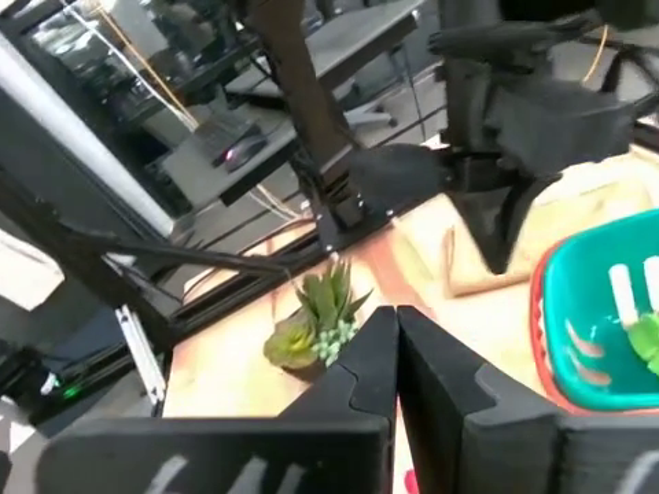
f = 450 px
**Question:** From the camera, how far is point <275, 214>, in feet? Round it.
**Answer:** ~10 ft.

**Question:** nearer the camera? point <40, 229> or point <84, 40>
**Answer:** Point <40, 229>.

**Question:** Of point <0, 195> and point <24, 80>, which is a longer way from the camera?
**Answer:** Point <24, 80>.

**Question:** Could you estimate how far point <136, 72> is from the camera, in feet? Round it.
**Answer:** ~12 ft.

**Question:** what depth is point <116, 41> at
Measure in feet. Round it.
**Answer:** ~11 ft.

